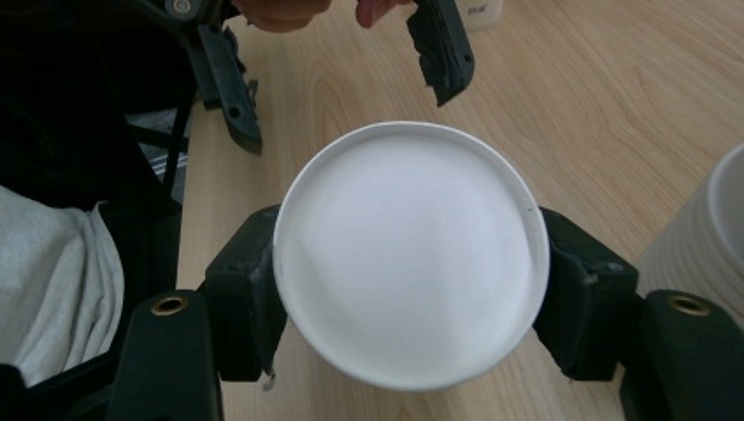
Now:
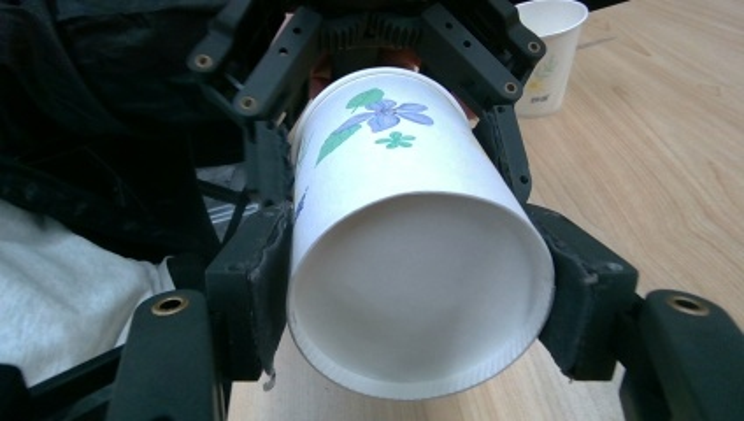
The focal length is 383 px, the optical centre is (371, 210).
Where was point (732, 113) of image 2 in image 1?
[660, 17]
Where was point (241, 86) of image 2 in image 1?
moved
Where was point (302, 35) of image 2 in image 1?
moved
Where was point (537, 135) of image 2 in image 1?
[475, 50]
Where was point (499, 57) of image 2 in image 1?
moved
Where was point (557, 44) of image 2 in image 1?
out of view
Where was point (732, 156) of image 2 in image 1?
[655, 61]
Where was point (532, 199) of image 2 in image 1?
[468, 114]
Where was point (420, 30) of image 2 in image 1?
out of view
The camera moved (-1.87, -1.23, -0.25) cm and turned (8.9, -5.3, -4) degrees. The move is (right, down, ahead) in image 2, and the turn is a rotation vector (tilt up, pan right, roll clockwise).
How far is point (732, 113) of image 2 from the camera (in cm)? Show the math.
In image 1: (660, 17)
Lens distortion: small
Corrected for the turn = (660, 17) rotated by (-8.9, 5.3, 4) degrees = (711, 97)
Disparity in x = 711 − 732 = -21 px
Pixels from centre = 711 − 371 = 340 px
Depth = (focal length × move right − pixels from centre × move ahead) ÷ disparity = (383 × (-1.87) − 340 × (-0.25)) ÷ (-21) = (-716.21 − (-85)) ÷ (-21) = -631.21 ÷ (-21) = 30.1 cm
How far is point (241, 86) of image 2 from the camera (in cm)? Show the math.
In image 1: it moved, so can't triangulate
Estimated depth ≈ 13.5 cm
